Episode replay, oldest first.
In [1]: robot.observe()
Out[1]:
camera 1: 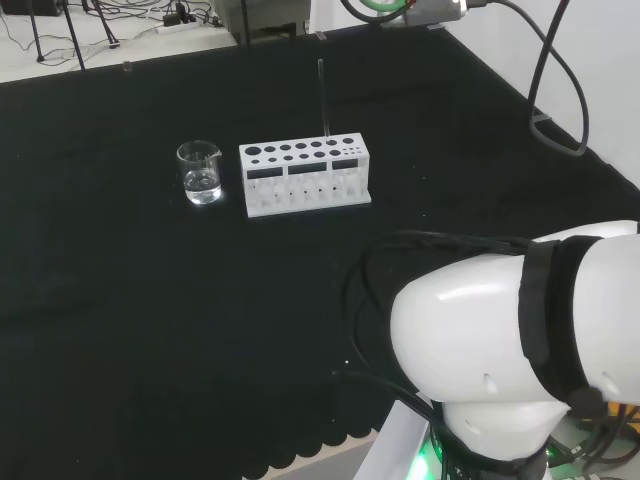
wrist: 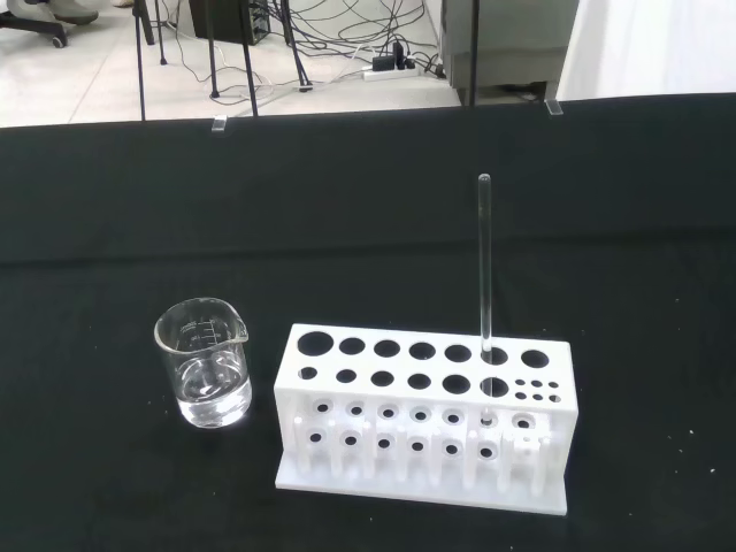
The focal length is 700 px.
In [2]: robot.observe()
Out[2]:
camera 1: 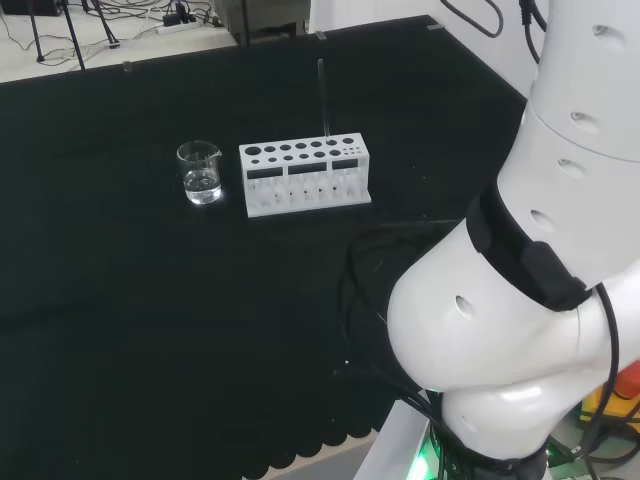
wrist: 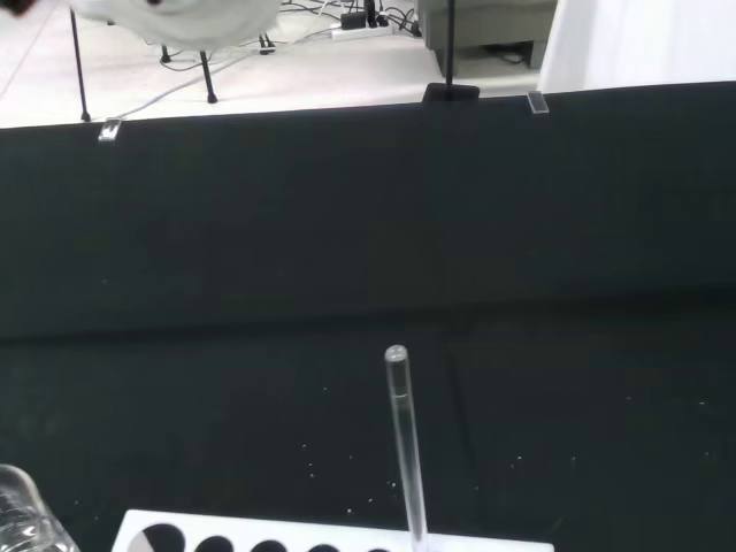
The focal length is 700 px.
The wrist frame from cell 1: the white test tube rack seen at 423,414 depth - 21.1 in
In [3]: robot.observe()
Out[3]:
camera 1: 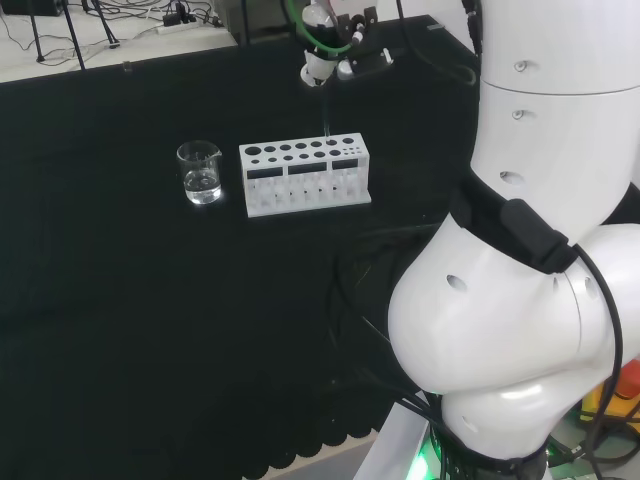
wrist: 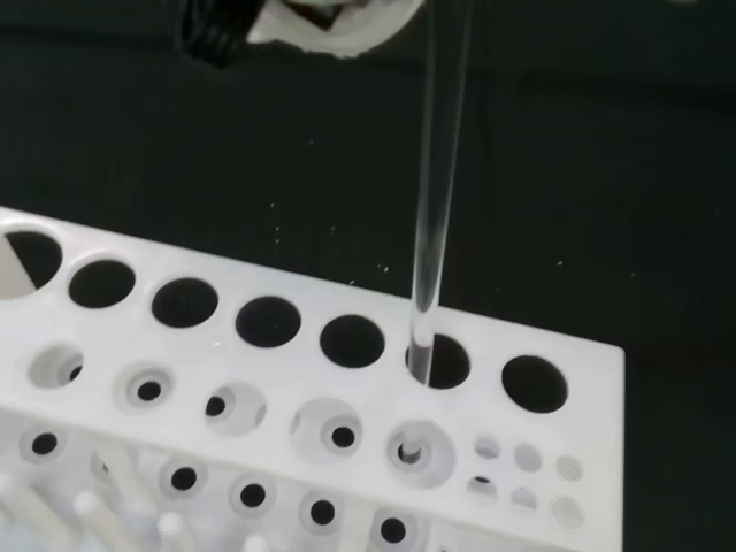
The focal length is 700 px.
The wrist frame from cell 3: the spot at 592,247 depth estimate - 14.6 in
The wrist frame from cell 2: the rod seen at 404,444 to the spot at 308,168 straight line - 19.8 in
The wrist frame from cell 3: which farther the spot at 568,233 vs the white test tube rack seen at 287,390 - The spot at 568,233
